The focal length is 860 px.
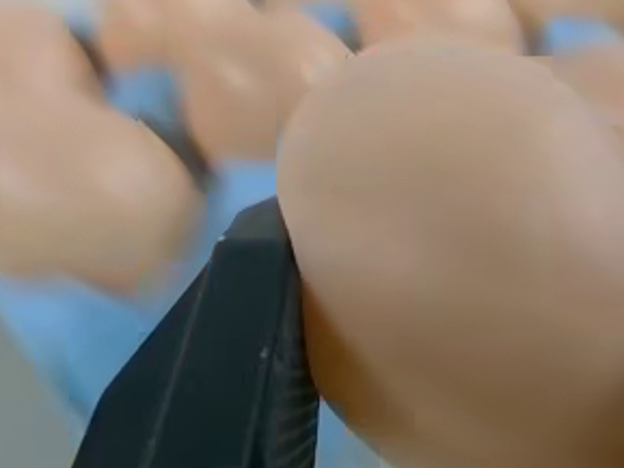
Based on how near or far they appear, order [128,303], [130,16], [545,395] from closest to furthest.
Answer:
[545,395] → [128,303] → [130,16]

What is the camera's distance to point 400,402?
3.05 inches

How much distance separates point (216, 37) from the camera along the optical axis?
7.34 inches

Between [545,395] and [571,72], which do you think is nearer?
[545,395]

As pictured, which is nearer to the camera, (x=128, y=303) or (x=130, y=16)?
(x=128, y=303)

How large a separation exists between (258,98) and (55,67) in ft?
0.167

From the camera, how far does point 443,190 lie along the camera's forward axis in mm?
75

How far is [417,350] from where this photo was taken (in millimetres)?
75

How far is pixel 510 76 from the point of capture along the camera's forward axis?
0.265 feet

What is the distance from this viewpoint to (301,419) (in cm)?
7.8

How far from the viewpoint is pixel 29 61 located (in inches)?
7.64

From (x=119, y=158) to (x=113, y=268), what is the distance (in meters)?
0.021

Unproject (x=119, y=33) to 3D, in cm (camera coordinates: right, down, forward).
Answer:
(-4.5, -4.8, 20.6)

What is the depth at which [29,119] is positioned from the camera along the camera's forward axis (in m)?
0.168

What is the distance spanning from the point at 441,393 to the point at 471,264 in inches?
0.46

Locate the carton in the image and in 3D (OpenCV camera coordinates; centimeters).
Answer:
(80, 337), at (-3.8, 1.7, 14.8)

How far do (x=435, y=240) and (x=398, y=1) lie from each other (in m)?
0.148

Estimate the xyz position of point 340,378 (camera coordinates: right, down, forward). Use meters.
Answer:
(0.003, 0.013, 0.081)
